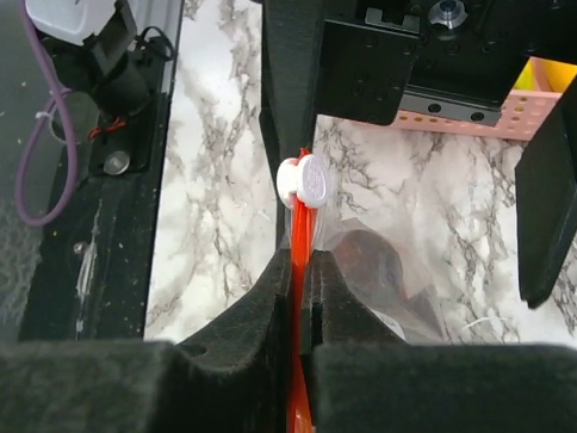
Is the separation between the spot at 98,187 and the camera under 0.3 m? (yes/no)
no

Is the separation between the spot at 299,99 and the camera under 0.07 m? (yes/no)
no

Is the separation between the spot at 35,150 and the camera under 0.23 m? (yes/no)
no

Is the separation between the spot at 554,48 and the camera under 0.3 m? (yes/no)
yes

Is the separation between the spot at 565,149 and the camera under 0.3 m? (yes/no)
yes

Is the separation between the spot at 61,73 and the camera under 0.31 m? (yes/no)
no

